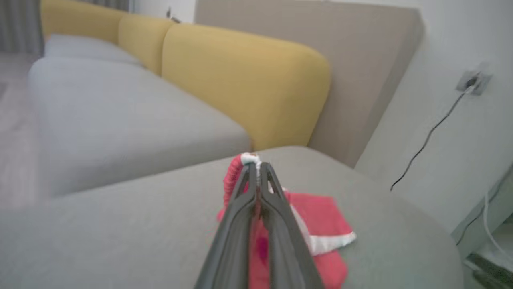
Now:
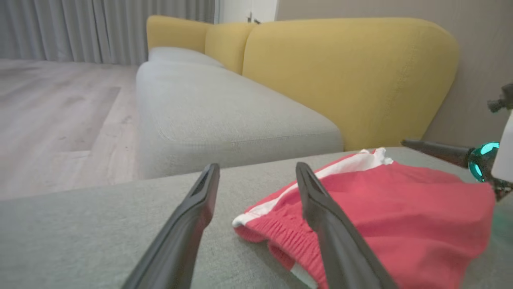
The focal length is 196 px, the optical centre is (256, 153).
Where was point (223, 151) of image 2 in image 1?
[133, 162]
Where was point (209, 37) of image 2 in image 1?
[123, 28]
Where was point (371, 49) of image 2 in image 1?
[266, 67]
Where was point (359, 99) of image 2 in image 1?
[260, 107]
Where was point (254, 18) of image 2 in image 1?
[173, 14]
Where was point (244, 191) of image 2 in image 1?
[142, 199]
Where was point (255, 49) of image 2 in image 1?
[172, 50]
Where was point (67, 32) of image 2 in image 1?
out of view
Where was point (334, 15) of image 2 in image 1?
[246, 26]
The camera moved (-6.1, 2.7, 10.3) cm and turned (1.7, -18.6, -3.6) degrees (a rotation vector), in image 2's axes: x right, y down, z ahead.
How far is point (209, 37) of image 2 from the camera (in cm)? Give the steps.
Same point in image 1: (123, 28)
Lens distortion: too large to triangulate
Depth by eye ≈ 210.6 cm
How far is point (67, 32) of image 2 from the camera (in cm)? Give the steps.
Same point in image 1: out of view, so can't triangulate
Depth by eye ≈ 235.0 cm
